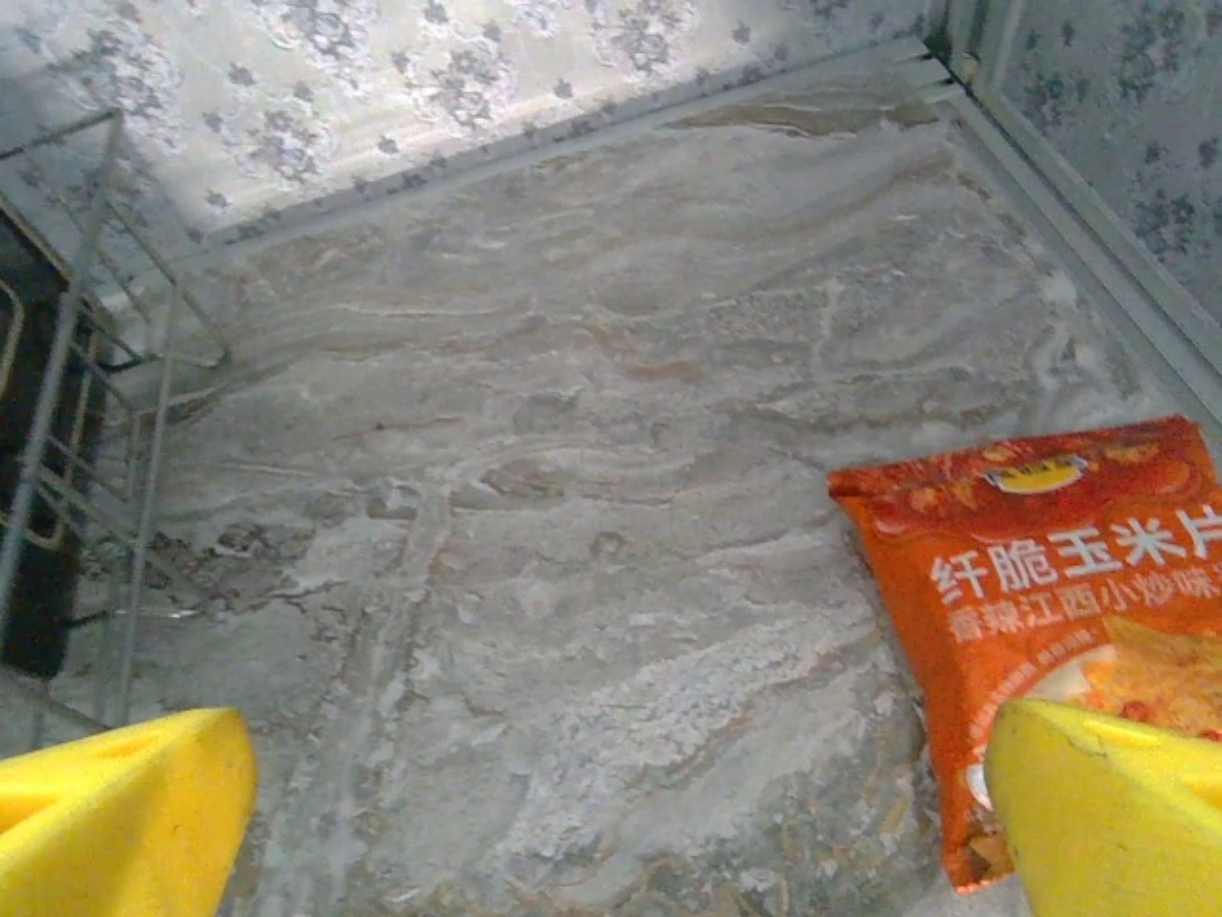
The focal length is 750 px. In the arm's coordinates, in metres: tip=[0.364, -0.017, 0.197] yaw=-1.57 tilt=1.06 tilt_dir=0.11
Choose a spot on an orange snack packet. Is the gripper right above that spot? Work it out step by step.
Orange snack packet: pixel (1041, 593)
Spot straight below the gripper: (732, 881)
Gap right in the picture ≈ 0.105 m
Gap up in the picture ≈ 0.069 m
Picture right, in the arm's axes = (cos(yaw), sin(yaw)) = (cos(-1.57), sin(-1.57)) = (0.001, -1.000)
Picture up, in the arm's axes = (-sin(yaw), cos(yaw)) = (1.000, 0.001)
Move = gap right * picture right + gap up * picture up = 0.105 * (0.001, -1.000) + 0.069 * (1.000, 0.001) = (0.069, -0.105) m
Target = tip + move = (0.364, -0.017) + (0.069, -0.105) = (0.433, -0.122) m
Length of the move = sqrt(0.069^2 + (-0.105)^2) = 0.126 m
Lined up (within 0.02 m)? 0.126 >= 0.02, so no
